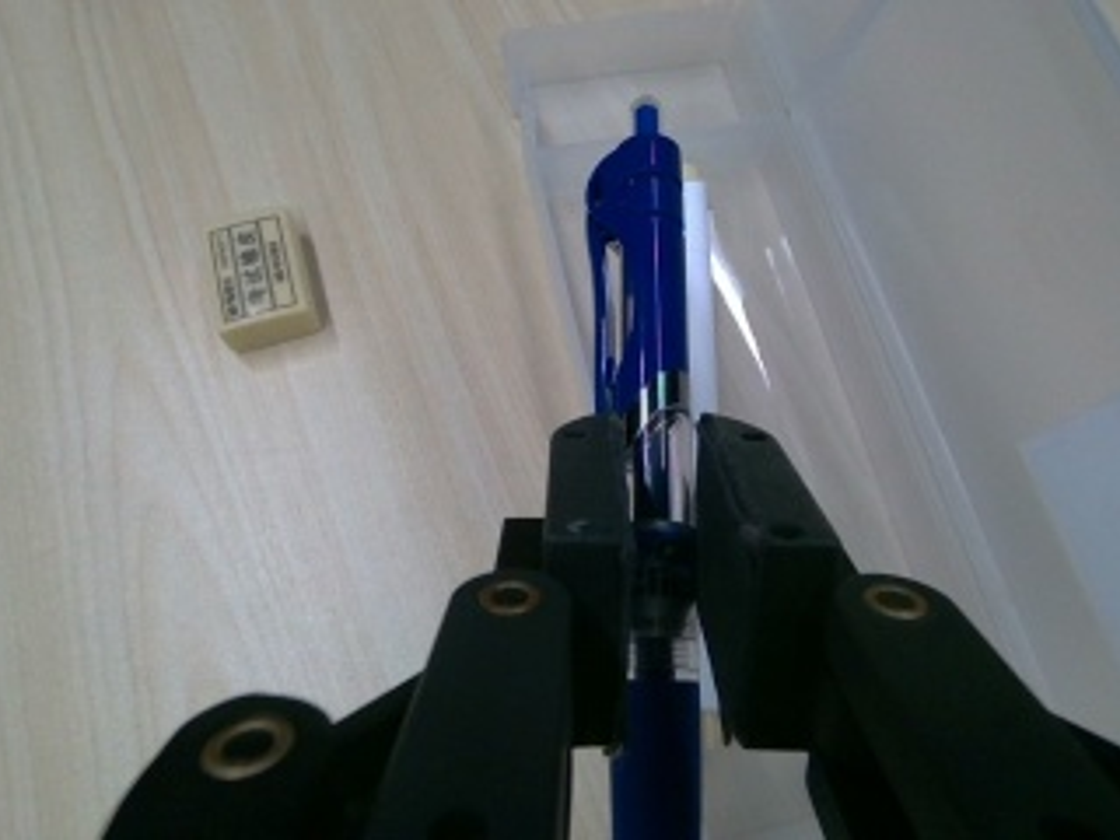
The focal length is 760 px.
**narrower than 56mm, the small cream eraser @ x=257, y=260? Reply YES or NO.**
YES

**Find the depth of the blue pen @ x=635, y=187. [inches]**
4.1in

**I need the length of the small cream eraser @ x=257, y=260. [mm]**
34mm

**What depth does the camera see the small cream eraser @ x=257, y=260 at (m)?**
0.189m

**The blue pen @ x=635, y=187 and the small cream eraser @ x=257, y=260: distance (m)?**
0.122m

